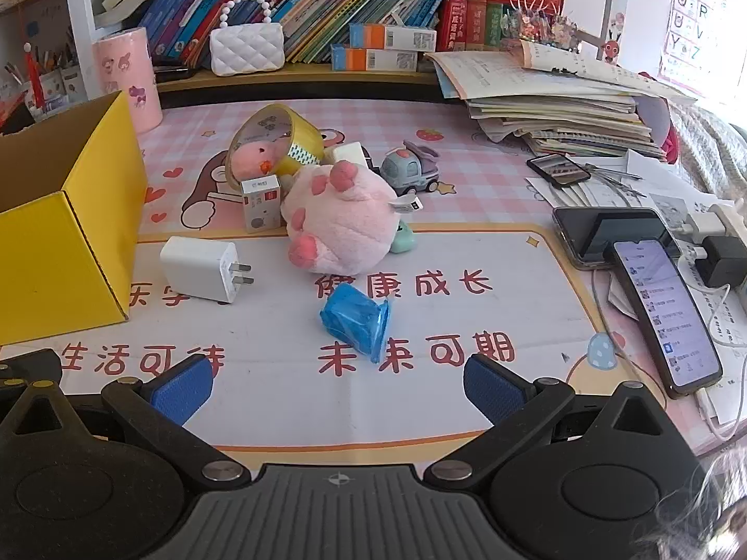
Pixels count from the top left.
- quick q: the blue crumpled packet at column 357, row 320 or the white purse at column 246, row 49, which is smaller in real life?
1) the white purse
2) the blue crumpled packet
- 2
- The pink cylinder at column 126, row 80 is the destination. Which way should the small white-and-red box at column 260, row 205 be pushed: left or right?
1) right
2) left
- 2
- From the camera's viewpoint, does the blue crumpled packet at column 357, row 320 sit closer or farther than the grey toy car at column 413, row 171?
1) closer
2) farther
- 1
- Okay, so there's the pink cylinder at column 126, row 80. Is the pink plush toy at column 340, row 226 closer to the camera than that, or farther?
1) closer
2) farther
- 1
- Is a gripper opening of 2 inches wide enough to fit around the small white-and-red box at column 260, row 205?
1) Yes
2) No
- 1
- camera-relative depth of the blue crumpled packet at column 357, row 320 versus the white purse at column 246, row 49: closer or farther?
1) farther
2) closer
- 2
